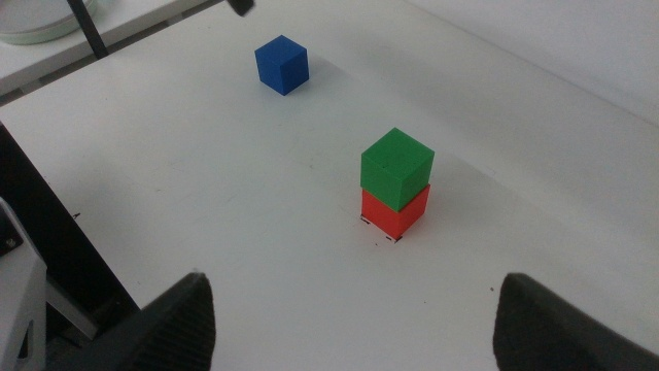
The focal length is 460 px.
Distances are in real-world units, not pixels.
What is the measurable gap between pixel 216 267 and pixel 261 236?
0.184 feet

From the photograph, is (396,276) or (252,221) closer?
(396,276)

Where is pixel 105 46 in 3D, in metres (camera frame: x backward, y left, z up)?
(-0.706, 0.328, 0.213)

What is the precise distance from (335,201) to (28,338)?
35.1 cm

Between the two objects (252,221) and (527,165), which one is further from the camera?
(527,165)

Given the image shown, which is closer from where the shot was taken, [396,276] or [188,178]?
[396,276]

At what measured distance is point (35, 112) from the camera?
633 mm

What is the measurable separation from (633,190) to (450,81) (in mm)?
264

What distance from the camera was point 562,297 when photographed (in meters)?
0.45

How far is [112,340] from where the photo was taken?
84 mm

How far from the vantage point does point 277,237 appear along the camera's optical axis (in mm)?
499

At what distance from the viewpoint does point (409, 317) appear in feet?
1.44

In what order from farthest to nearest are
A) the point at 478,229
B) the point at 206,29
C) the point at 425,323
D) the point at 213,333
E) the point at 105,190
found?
1. the point at 206,29
2. the point at 105,190
3. the point at 478,229
4. the point at 425,323
5. the point at 213,333

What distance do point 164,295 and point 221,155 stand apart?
48.7 centimetres

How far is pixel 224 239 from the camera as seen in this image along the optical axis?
19.64 inches

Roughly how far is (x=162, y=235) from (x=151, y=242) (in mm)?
13

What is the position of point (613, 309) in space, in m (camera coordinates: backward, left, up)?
(-0.445, -0.277, -0.116)

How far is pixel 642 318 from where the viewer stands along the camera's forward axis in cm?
43.9

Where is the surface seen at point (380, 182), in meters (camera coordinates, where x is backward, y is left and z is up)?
(-0.445, -0.055, 0.005)

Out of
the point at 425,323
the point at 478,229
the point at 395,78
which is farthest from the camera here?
the point at 395,78

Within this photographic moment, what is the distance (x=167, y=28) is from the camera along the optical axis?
0.75 meters

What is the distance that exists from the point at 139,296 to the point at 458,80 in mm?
496

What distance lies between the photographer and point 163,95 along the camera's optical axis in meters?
0.65
